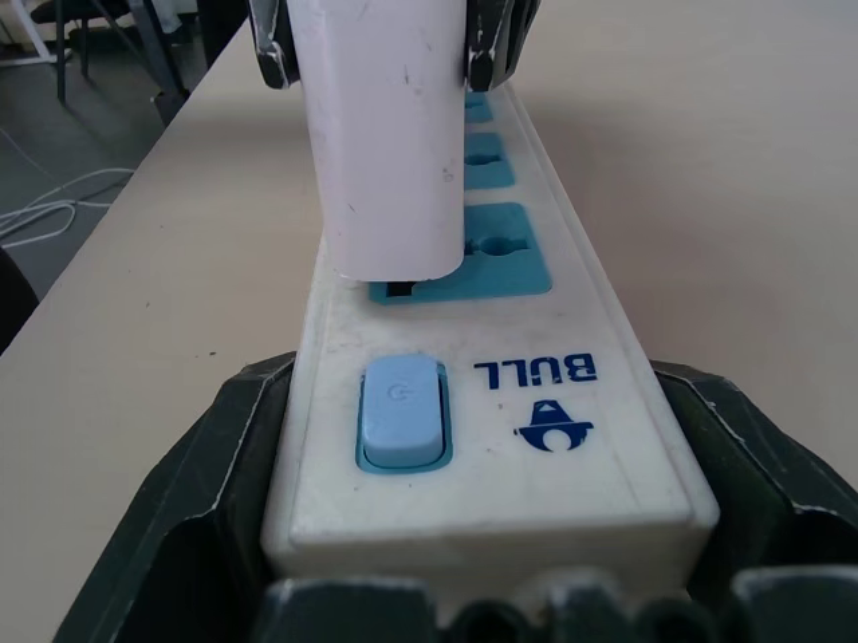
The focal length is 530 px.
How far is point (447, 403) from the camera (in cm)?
7.6
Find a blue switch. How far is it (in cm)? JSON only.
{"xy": [400, 409], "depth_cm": 7.2}
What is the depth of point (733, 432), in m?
0.07
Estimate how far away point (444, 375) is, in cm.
8.0
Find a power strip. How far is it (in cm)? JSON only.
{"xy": [463, 335], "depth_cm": 8.6}
